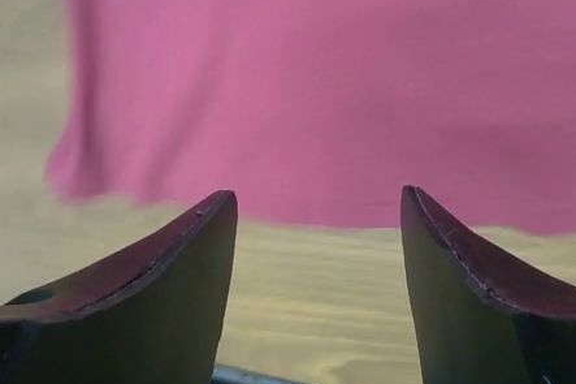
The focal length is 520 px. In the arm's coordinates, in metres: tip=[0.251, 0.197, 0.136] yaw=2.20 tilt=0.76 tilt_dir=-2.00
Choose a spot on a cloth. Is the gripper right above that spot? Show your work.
Cloth: at (328, 13)
Spot straight below the gripper: (422, 127)
Error right in the picture ≈ -0.047 m
Error up in the picture ≈ 0.053 m
Picture right, in the arm's axes = (cos(yaw), sin(yaw)) = (cos(2.20), sin(2.20)) = (-0.589, 0.808)
Picture up, in the arm's axes = (-sin(yaw), cos(yaw)) = (-0.808, -0.589)
Move = error right × picture right + error up × picture up = -0.047 × (-0.589, 0.808) + 0.053 × (-0.808, -0.589) = (-0.015, -0.069) m
New position = tip + move = (0.251, 0.197) + (-0.015, -0.069) = (0.236, 0.128) m
Length of the move = √((-0.015)² + (-0.069)²) = 0.071 m
Lined up (within 0.02 m)? 0.071 ≥ 0.02, so no
